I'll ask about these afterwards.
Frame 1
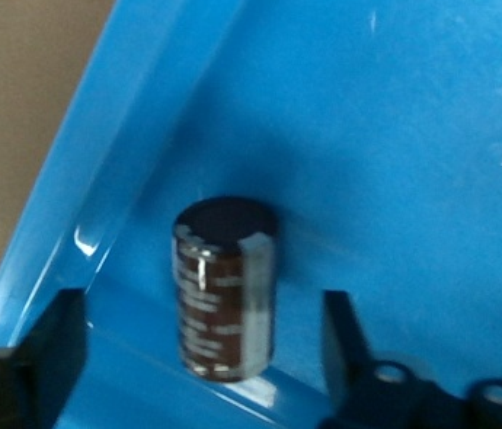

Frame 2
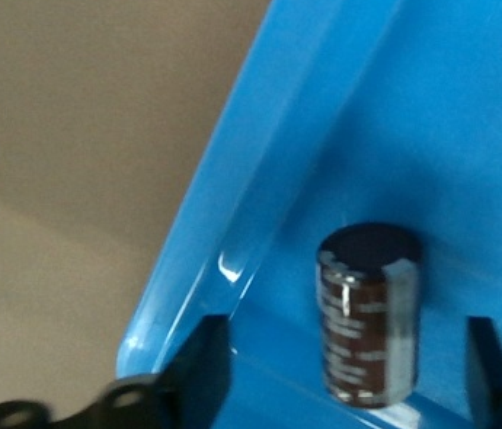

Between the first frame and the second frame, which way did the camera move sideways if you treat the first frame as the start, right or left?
left
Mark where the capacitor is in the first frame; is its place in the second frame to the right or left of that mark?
right
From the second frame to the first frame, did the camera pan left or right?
right
